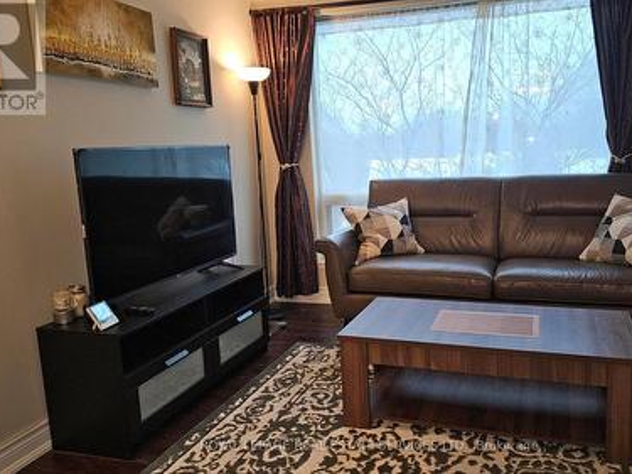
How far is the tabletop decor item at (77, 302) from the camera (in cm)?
225.6
